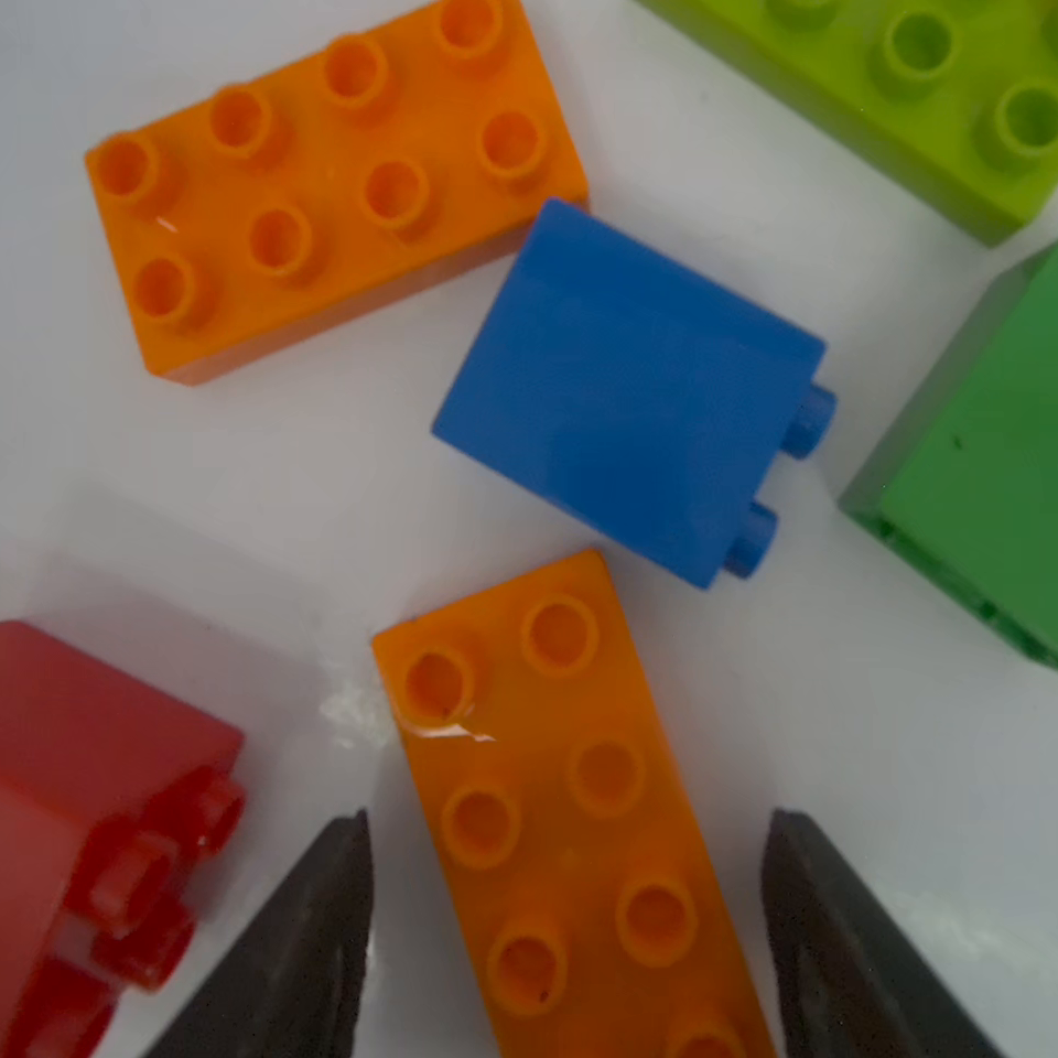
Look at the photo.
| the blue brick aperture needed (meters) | 0.04 |
